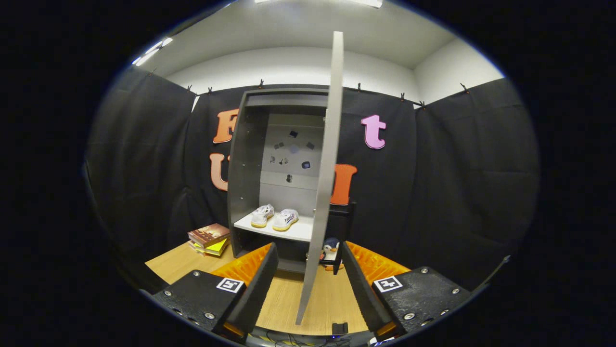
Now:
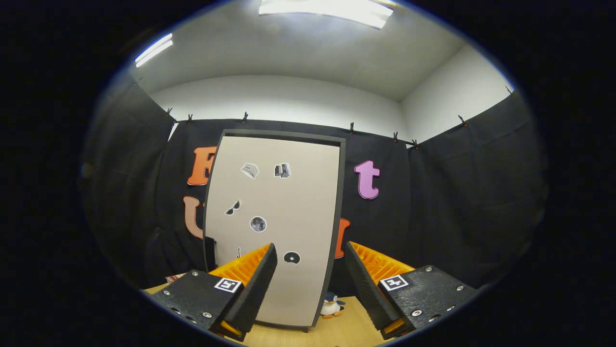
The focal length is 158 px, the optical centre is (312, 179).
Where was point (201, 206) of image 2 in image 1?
[226, 160]
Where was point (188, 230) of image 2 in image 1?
[214, 184]
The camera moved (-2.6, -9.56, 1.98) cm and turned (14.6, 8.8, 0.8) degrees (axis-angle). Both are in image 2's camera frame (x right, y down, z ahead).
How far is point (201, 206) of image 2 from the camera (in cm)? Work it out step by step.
Same point in image 1: (226, 160)
Lens distortion: too large to triangulate
Depth by eye: about 75.4 cm
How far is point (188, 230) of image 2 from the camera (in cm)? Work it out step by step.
Same point in image 1: (214, 184)
Lens distortion: too large to triangulate
Depth by eye: about 69.7 cm
